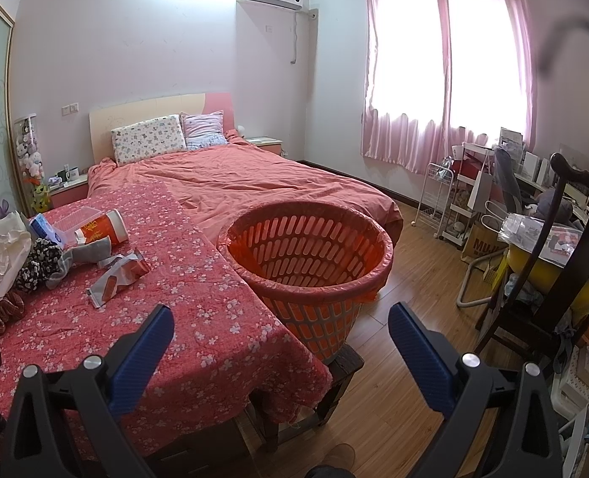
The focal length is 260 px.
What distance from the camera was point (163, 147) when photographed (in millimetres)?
1974

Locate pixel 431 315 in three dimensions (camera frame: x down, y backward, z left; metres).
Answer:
(0.403, -1.190, -0.726)

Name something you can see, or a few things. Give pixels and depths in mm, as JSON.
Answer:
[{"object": "dark wooden stool", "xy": [343, 365], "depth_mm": 508}, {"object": "red bag", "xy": [309, 273], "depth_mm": 585}, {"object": "salmon duvet", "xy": [250, 180], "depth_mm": 1453}]

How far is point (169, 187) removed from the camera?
1.323m

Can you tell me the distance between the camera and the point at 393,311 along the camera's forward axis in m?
0.103

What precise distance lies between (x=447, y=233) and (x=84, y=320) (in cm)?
218.8

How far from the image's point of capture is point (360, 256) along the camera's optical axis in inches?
19.08

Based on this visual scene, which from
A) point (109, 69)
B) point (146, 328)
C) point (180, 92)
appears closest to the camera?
point (146, 328)

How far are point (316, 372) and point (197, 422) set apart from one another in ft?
0.463

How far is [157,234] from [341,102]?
2.875 meters

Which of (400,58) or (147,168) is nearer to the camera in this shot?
(147,168)

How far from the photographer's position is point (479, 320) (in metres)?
1.051

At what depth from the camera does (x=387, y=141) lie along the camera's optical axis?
2.349 meters

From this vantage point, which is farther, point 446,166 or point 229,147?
point 229,147

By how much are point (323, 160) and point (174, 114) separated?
1.872 metres

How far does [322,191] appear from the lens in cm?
121.5

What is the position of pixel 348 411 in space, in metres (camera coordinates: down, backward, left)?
(0.627, -0.779, -0.205)

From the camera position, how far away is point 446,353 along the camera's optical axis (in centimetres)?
7.0
